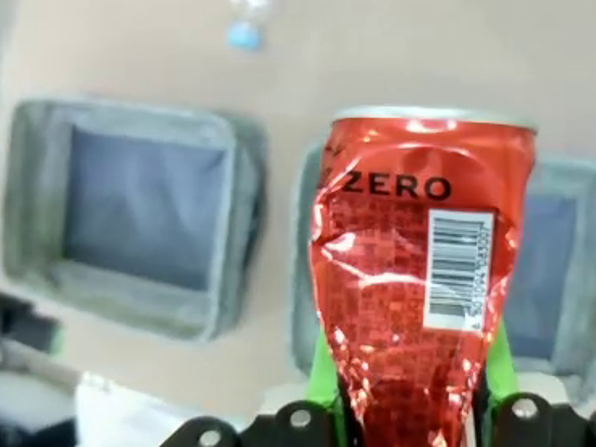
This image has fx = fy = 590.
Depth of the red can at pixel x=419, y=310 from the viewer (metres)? The red can at pixel x=419, y=310 sits about 0.114 metres away.
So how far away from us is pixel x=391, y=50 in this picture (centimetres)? Its depth is about 55.4 centimetres.
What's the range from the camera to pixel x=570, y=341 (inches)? The depth is 20.2 inches.
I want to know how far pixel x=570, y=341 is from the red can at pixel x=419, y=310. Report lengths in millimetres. About 473 millimetres apart.
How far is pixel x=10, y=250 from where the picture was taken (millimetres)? It's about 641 millimetres away.
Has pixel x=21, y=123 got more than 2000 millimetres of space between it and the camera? no
